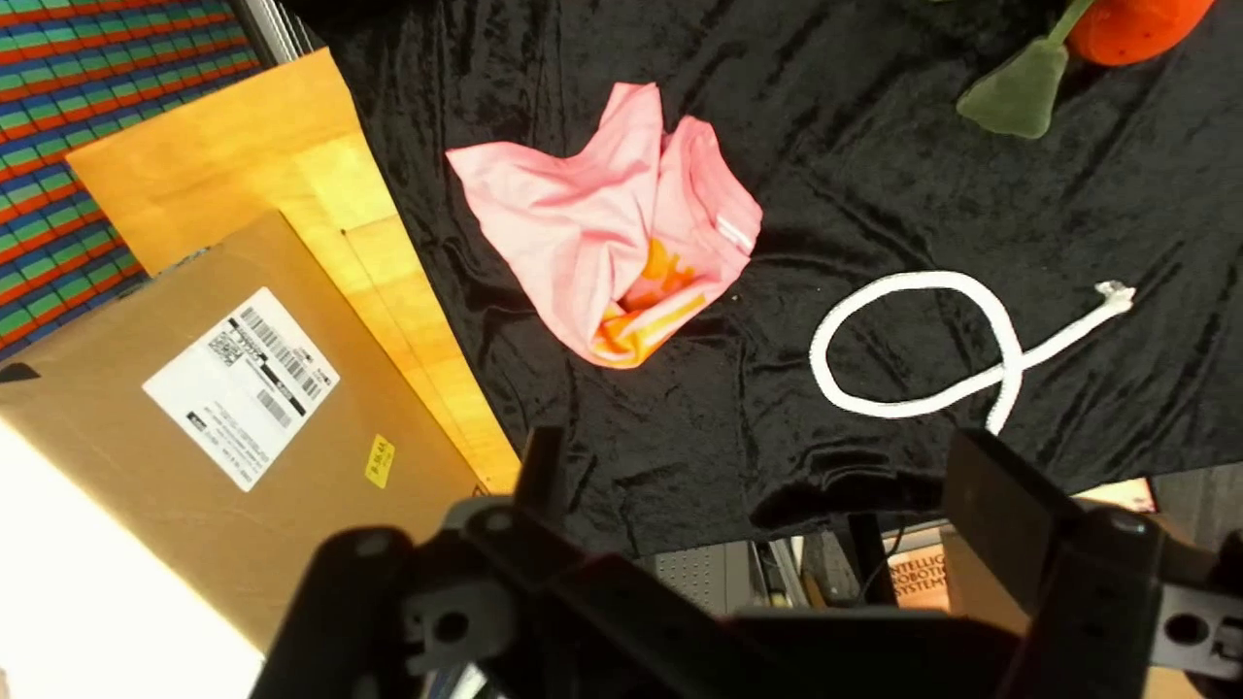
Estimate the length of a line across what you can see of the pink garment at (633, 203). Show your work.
Real span: about 20.3 cm
Endpoints: (516, 274), (719, 152)
Span in pixels = sqrt((719 - 516)^2 + (274 - 152)^2) = 237 px
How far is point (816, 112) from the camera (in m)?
0.56
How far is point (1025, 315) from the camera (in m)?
0.62
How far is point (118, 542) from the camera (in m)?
0.43
